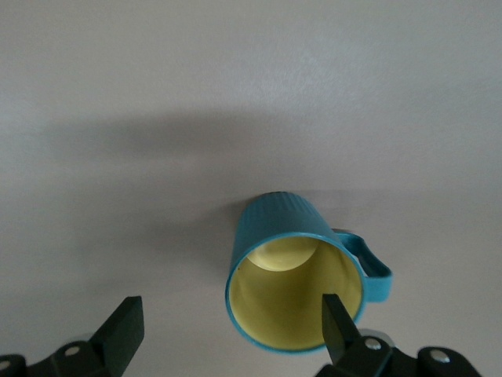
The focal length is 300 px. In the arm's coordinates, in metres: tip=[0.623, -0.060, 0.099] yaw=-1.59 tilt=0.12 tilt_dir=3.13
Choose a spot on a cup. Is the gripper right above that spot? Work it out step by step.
Cup: at (295, 274)
Where the gripper would land: (233, 291)
Offset right in the picture ≈ 0.047 m
Offset up in the picture ≈ -0.032 m (as if seen from straight overhead; perspective puts the point's pixel above the landing spot)
Picture right, in the arm's axes = (cos(yaw), sin(yaw)) = (cos(-1.59), sin(-1.59)) = (-0.019, -1.000)
Picture up, in the arm's axes = (-sin(yaw), cos(yaw)) = (1.000, -0.019)
Move = offset right · picture right + offset up · picture up = 0.047 · (-0.019, -1.000) + (-0.032) · (1.000, -0.019) = (-0.033, -0.046) m
Target = tip + move = (0.623, -0.060) + (-0.033, -0.046) = (0.590, -0.106) m
Distance to move = √((-0.033)² + (-0.046)²) = 0.057 m
Lined up (within 0.02 m)? 0.057 ≥ 0.02, so no
